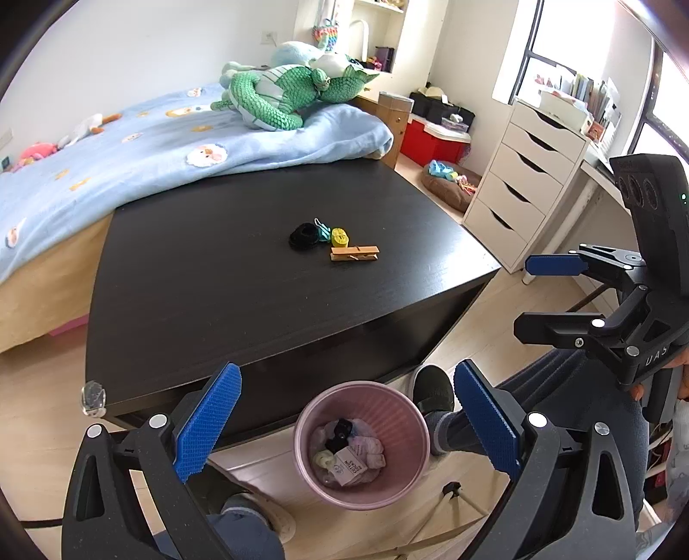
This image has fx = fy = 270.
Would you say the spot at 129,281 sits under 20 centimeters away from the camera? no
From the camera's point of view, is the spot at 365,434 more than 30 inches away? no
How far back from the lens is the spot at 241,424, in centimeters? The spot at 241,424 sits about 42 centimeters away.
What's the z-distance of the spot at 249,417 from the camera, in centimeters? About 41 centimeters from the camera.
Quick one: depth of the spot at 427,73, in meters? That's 1.30 meters.
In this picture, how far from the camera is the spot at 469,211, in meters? The depth is 1.11 meters.
